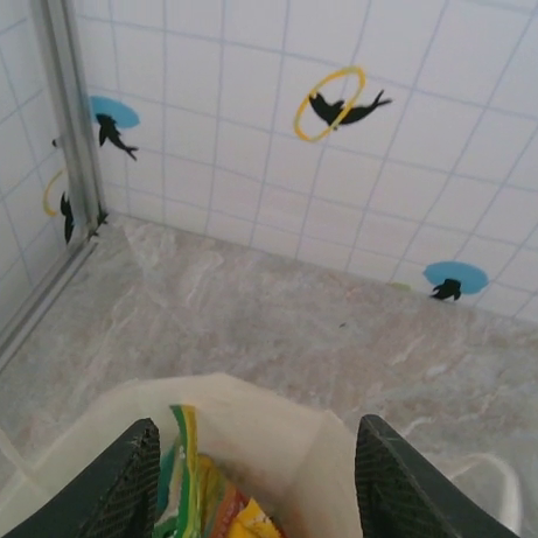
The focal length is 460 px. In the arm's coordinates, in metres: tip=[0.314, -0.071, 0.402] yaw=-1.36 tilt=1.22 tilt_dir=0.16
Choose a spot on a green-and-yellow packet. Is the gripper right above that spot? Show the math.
Green-and-yellow packet: at (181, 461)
Spot straight below the gripper: below the picture
Error right in the picture ≈ -0.021 m
Error up in the picture ≈ 0.061 m
Picture right, in the arm's axes = (cos(yaw), sin(yaw)) = (cos(-1.36), sin(-1.36)) = (0.209, -0.978)
Picture up, in the arm's axes = (-sin(yaw), cos(yaw)) = (0.978, 0.209)
Move = error right × picture right + error up × picture up = -0.021 × (0.209, -0.978) + 0.061 × (0.978, 0.209) = (0.055, 0.033) m
New position = tip + move = (0.314, -0.071) + (0.055, 0.033) = (0.369, -0.038) m
Length of the move = √(0.055² + 0.033²) = 0.064 m
Lined up (within 0.02 m)? 0.064 ≥ 0.02, so no
